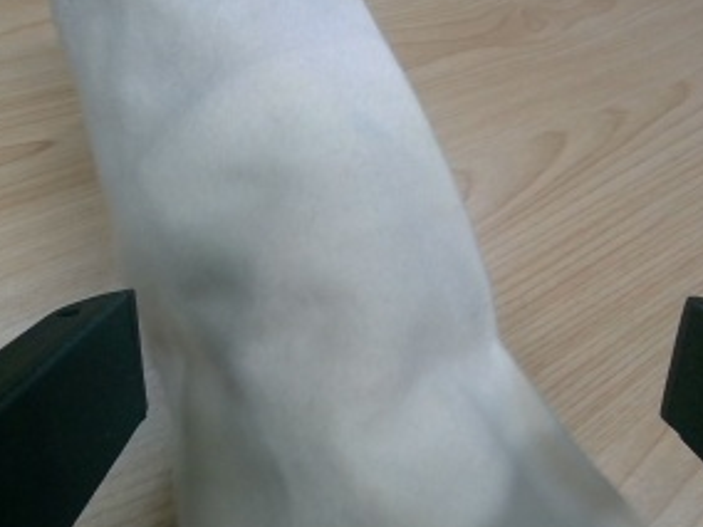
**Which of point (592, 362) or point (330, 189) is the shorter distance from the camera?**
Pretty sure it's point (330, 189).

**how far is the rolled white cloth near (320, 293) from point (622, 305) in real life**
Roughly 127 millimeters in a straight line.

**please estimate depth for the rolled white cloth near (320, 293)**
I'd say 79 millimeters.

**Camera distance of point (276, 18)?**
Approximately 95 millimeters.

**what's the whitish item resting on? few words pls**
a light wood-grain surface

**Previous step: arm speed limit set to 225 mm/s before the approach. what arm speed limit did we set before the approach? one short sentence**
The arm speed limit was set to 225 mm/s.

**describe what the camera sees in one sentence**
A whitish, slightly translucent wrapped item lies on a light wood-grain surface, with dark gripper fingers at the left and right edges.

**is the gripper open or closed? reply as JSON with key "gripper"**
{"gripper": "open"}

